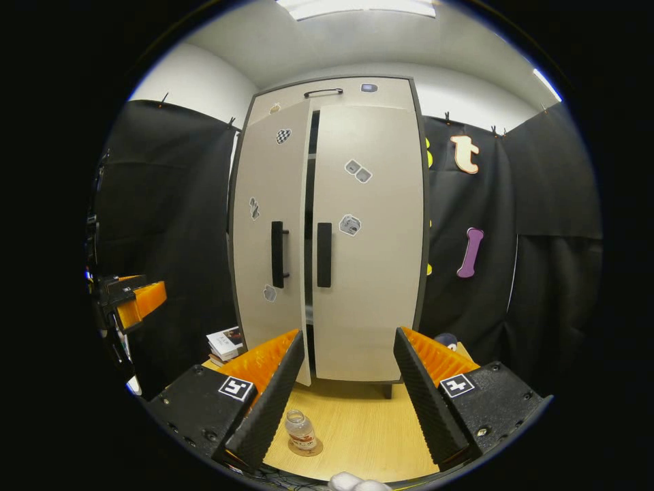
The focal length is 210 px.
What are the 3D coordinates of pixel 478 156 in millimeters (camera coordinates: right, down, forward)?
(865, -632, 824)

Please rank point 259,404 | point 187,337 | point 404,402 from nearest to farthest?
point 259,404 → point 404,402 → point 187,337

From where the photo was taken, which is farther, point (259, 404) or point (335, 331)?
point (335, 331)

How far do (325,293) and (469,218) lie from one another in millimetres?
906

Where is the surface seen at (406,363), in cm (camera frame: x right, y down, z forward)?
(4.9, 8.4, 10.2)

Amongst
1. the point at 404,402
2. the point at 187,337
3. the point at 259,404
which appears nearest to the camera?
the point at 259,404

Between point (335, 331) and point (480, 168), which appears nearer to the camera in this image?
point (335, 331)

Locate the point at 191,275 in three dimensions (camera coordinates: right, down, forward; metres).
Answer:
(-0.739, 0.164, 0.914)

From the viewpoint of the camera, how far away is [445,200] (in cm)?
89.4

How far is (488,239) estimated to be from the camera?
856mm

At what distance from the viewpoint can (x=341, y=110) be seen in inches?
16.50

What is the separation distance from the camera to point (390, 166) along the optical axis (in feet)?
1.35

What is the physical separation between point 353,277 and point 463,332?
101.8 centimetres

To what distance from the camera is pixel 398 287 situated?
423mm

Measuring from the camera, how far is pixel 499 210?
824 millimetres

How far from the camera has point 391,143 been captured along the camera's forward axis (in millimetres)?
406

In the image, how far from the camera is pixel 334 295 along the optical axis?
0.44 metres

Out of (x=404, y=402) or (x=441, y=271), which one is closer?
(x=404, y=402)

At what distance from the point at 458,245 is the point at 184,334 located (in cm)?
156.2

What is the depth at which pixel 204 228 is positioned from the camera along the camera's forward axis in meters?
1.01

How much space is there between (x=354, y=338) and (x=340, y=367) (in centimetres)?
11.8

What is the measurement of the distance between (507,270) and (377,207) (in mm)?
1042

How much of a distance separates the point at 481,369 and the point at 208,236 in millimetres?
1239
